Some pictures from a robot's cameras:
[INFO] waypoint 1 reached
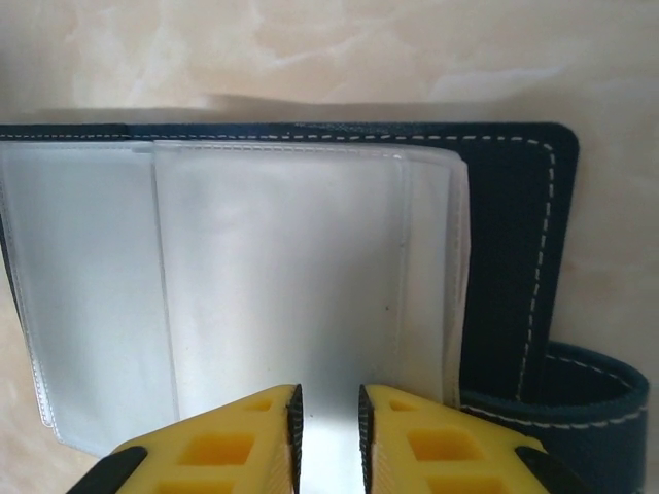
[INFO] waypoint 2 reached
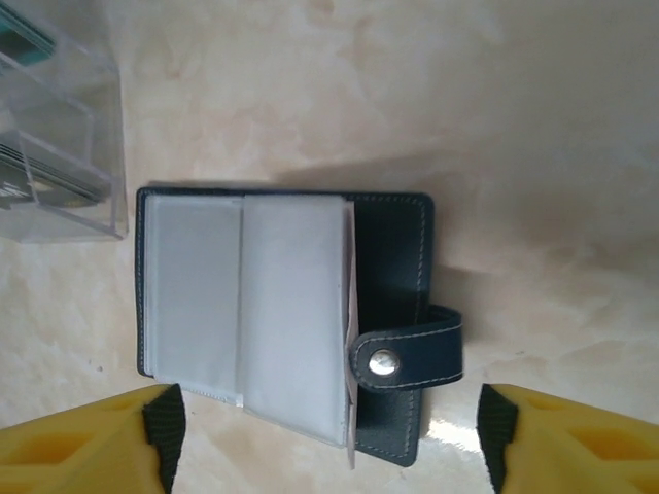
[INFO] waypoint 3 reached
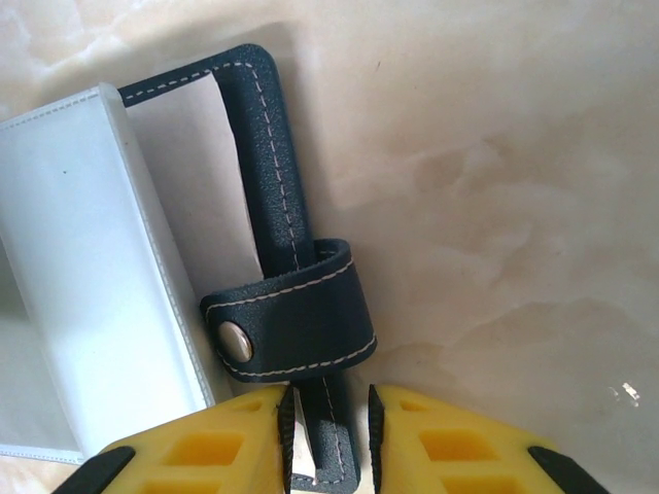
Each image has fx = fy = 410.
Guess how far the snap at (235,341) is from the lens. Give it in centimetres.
8.1
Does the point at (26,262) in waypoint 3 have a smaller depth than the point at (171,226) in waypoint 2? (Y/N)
Y
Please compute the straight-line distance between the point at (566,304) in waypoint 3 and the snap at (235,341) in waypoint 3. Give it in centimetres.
6.5
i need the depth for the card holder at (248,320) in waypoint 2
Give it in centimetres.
18.1
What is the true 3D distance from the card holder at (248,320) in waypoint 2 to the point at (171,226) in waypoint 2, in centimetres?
6.2
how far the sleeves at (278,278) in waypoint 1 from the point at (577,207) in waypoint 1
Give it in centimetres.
5.9
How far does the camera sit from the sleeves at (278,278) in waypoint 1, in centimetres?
8.6
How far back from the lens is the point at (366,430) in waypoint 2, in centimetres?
16.1
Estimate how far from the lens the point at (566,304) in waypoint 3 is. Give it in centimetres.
7.6
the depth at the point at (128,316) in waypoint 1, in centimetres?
10.6
